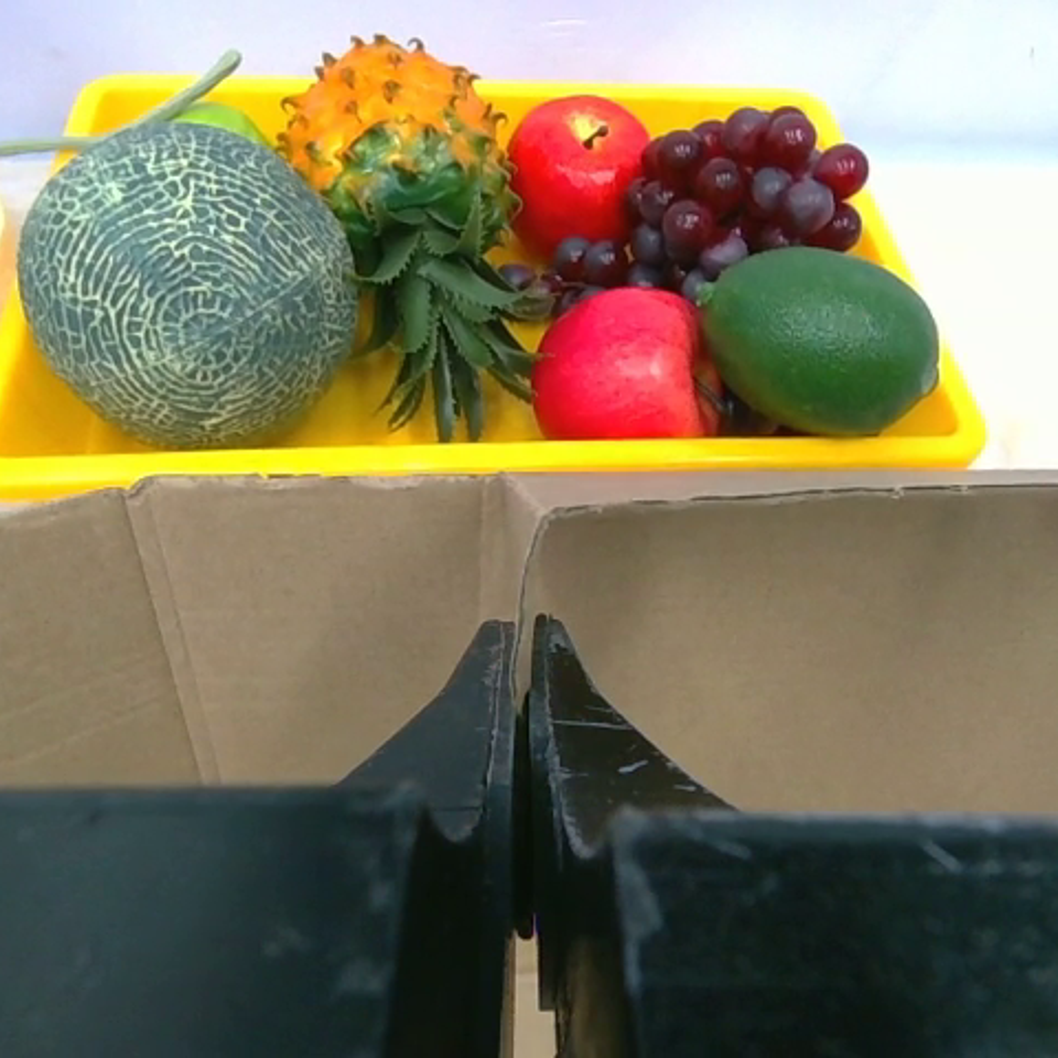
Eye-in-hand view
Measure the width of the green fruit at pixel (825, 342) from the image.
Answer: The green fruit at pixel (825, 342) is approximately 3.1 inches in width.
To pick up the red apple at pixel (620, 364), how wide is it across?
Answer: The estimated width of the red apple at pixel (620, 364) is 2.6 inches.
